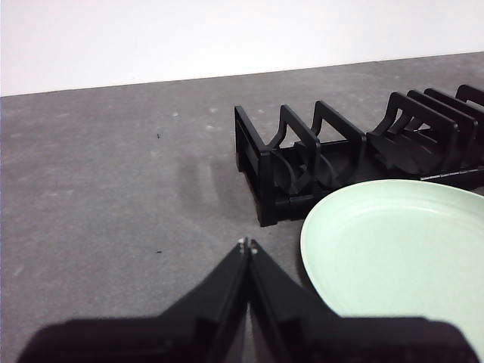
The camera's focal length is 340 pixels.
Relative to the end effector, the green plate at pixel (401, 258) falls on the right.
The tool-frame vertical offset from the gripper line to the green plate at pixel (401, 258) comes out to 8.6 centimetres down.
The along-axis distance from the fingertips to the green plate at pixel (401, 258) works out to 12.8 centimetres.
